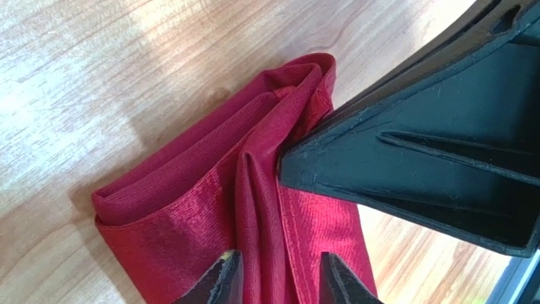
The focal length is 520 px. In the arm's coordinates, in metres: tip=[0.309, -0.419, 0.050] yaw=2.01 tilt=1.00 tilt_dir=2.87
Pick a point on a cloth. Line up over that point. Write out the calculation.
Cloth: pixel (200, 203)
Spot straight below the gripper: (219, 247)
Error right in the picture ≈ -0.008 m
Error up in the picture ≈ 0.016 m
Picture right, in the arm's axes = (cos(yaw), sin(yaw)) = (cos(2.01), sin(2.01)) = (-0.425, 0.905)
Picture up, in the arm's axes = (-sin(yaw), cos(yaw)) = (-0.905, -0.425)
Move = error right × picture right + error up × picture up = -0.008 × (-0.425, 0.905) + 0.016 × (-0.905, -0.425) = (-0.011, -0.014) m
New position = tip + move = (0.309, -0.419) + (-0.011, -0.014) = (0.298, -0.433) m
Length of the move = √((-0.011)² + (-0.014)²) = 0.018 m
Lined up already (within 0.02 m)? 0.018 < 0.02, so yes
